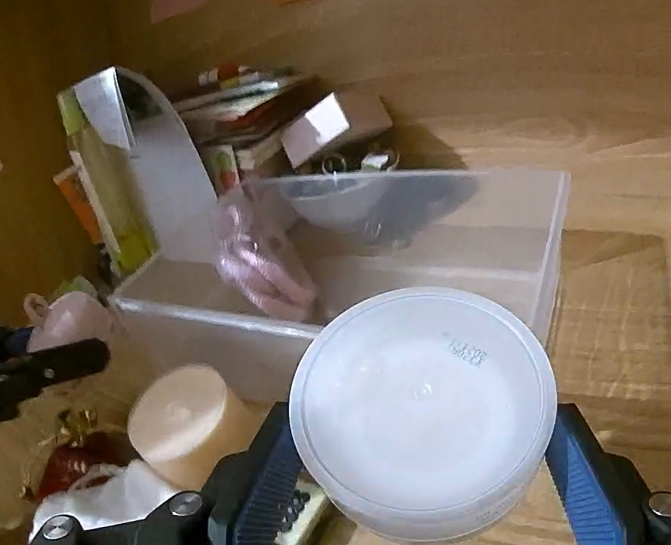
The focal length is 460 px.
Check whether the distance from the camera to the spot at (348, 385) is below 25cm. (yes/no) yes
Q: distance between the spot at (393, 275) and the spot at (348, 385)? 236mm
